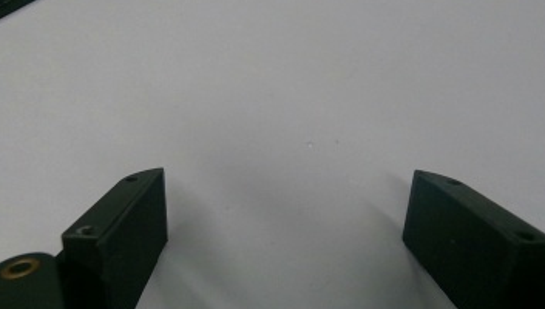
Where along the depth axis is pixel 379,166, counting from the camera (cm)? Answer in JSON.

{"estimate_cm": 12.1}

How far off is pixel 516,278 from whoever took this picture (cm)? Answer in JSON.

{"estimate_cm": 6.3}

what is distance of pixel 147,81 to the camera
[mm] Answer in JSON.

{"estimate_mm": 135}

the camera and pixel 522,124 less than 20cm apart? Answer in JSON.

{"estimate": true}

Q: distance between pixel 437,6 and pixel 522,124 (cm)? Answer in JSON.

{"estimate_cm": 7.0}

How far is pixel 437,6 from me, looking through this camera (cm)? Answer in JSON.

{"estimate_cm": 16.7}

